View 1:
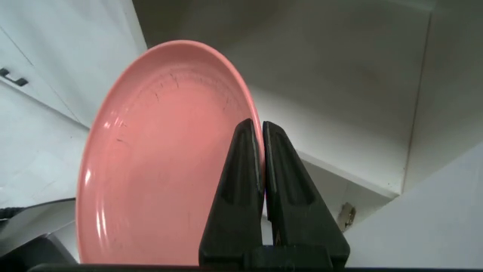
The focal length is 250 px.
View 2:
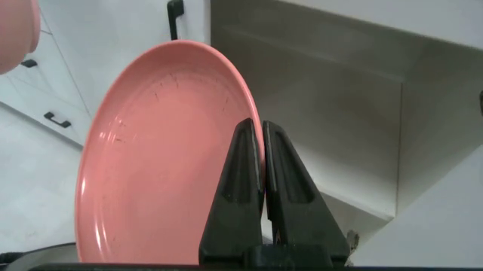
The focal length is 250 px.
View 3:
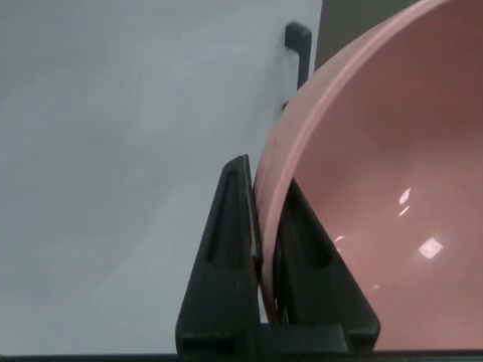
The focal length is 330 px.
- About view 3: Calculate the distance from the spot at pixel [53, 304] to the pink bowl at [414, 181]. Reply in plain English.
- Looks like 0.33 m.
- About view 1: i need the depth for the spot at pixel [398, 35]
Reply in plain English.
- The depth is 0.54 m.
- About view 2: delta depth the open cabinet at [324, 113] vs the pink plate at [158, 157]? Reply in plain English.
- 0.46 m more distance.
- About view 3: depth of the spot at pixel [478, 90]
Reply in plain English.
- Somewhere near 0.12 m.
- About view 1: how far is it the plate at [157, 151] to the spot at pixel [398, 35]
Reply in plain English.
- That's roughly 0.59 m.
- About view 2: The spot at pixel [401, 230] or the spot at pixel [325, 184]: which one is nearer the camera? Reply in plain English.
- The spot at pixel [401, 230] is closer to the camera.
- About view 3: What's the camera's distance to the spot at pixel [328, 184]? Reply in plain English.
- I'd estimate 0.14 m.
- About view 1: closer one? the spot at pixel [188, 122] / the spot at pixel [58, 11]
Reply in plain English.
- Should be the spot at pixel [188, 122].
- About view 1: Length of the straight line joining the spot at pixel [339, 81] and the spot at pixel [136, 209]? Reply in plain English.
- ~0.40 m
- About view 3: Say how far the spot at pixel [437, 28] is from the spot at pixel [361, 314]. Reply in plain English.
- Around 0.09 m, point to point.
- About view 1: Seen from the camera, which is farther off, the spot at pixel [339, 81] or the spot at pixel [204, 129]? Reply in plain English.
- That would be the spot at pixel [339, 81].
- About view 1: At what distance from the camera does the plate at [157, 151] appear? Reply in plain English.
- Its depth is about 0.18 m.
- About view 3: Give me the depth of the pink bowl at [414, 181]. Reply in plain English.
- The depth is 0.15 m.
